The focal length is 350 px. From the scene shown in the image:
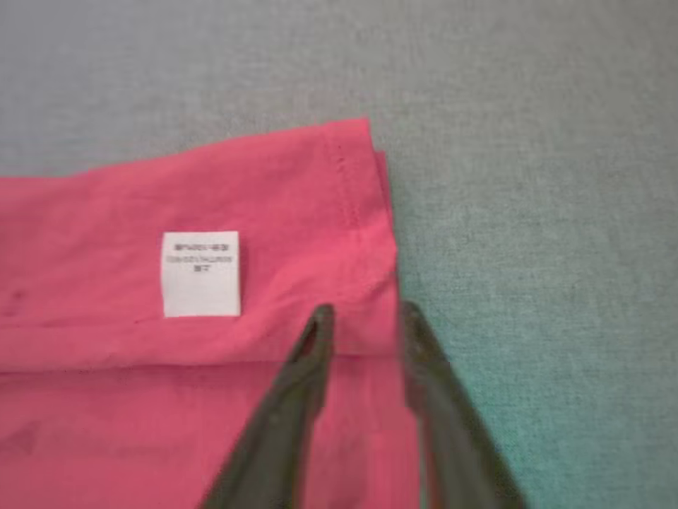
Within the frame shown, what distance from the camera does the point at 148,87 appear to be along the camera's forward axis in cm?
18.6

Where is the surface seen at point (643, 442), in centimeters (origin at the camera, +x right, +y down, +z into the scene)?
(10.2, 6.4, 10.9)

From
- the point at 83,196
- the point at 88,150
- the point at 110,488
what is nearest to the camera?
the point at 110,488

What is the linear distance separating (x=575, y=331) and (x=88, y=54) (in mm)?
282

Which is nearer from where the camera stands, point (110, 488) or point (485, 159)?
point (110, 488)

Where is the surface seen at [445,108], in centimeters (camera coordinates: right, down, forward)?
(4.8, -6.5, 15.5)

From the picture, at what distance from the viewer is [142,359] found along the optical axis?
117 mm

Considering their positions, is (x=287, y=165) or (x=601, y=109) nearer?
(x=287, y=165)

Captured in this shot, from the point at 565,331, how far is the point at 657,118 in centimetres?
10.5

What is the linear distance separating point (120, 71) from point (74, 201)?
98 mm

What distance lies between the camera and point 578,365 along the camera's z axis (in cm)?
11.9

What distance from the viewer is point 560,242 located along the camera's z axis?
0.431ft

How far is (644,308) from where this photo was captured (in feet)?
0.394

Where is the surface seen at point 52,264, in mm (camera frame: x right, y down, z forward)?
(-107, 4, 135)

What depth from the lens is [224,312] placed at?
4.68 inches

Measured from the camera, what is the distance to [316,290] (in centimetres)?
11.3

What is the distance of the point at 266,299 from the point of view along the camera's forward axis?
117 mm

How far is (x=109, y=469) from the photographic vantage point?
0.389ft

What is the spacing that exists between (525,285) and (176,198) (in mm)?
133

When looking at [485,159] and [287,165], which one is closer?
[287,165]

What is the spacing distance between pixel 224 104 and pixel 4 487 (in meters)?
0.175

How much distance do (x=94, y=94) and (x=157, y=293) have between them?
0.137 metres

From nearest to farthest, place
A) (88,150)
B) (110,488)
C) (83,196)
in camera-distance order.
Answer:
1. (110,488)
2. (83,196)
3. (88,150)
